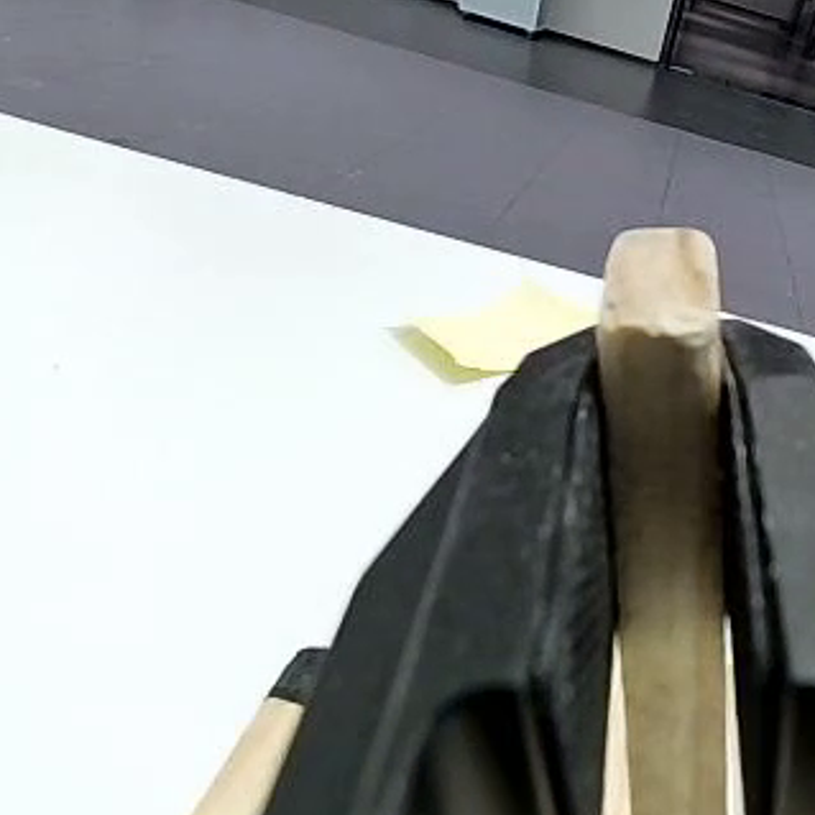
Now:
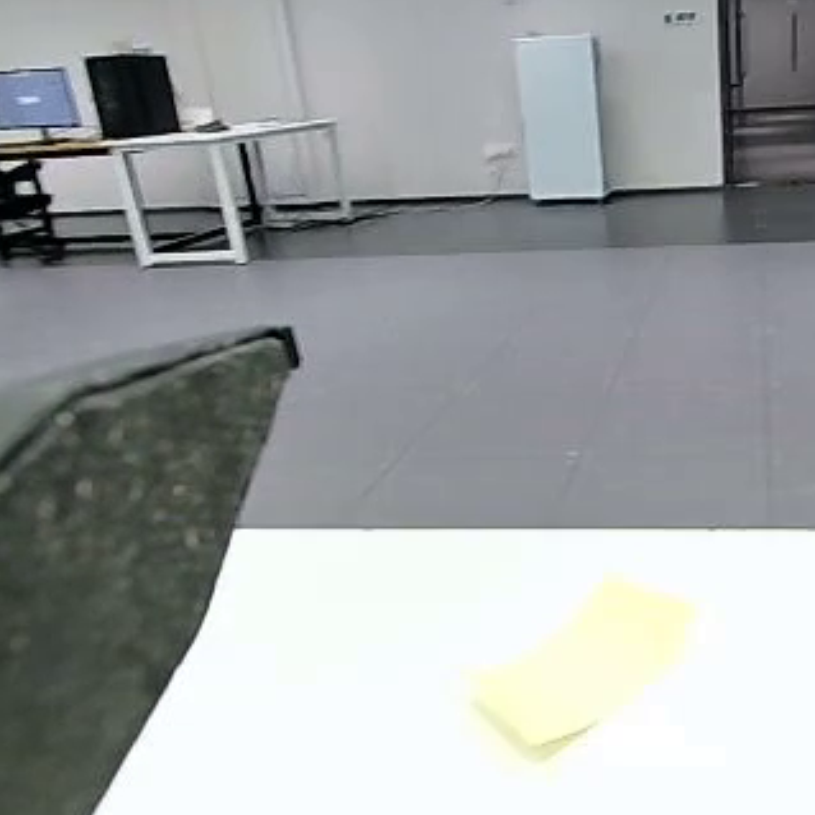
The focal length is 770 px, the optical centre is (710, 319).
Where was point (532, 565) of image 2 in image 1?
[465, 264]
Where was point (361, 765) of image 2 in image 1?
[313, 344]
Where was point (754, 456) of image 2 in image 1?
hidden
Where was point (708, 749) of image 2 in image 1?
hidden
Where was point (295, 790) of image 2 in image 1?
[253, 345]
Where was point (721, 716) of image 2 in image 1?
hidden
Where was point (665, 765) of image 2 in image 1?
hidden
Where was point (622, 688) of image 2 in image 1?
hidden
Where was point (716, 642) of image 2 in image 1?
hidden
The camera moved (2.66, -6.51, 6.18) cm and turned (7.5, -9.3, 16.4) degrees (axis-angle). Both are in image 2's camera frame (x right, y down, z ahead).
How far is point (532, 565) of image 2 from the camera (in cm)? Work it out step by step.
Match in image 1: (465, 264)
Lens distortion: small
With the camera's turn undone = (465, 264) rotated by (-7.5, 9.3, -16.4) degrees = (604, 416)
Shift in y = 416 - 565 = -149 px
Pixels from centre = 416 - 319 = 97 px
Depth = (focal length · move down - pixels from centre · move ahead) / shift = (770 · (-6.51) - 97 · 6.18) / (-149) = (-5012.7 - 599.46) / (-149) = -5612.16 / (-149) = 37.7 cm
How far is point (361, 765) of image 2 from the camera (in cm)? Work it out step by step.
Match in image 1: (313, 344)
Lens distortion: small
With the camera's turn undone = (313, 344) rotated by (-7.5, 9.3, -16.4) degrees = (488, 530)
Shift in y = 530 - 765 = -235 px
Pixels from centre = 530 - 319 = 211 px
Depth = (focal length · move down - pixels from centre · move ahead) / shift = (770 · (-6.51) - 211 · 6.18) / (-235) = (-5012.7 - 1303.98) / (-235) = -6316.68 / (-235) = 26.9 cm
